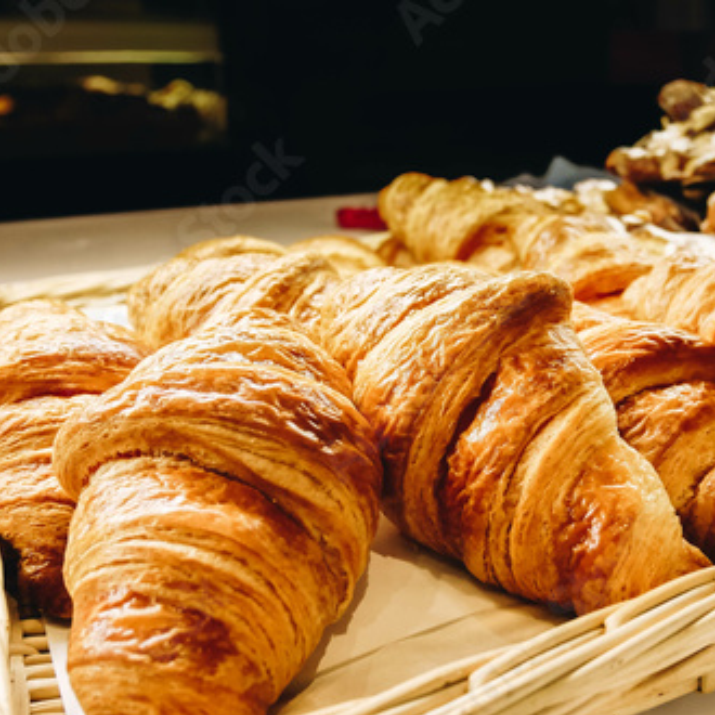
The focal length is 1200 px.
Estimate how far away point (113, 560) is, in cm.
31.1
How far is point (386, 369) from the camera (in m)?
0.371
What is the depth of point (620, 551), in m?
0.340
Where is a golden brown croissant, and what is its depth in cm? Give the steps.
Location: (501, 434)
Edges: (367, 274), (635, 594)
Size in pixels = √((635 − 367)² + (594 − 274)²) = 417 px
True size ≈ 12.5 cm
Distance = focal length × true size ÷ size in pixels = 1200 × 12.5 ÷ 417 = 36.0 cm
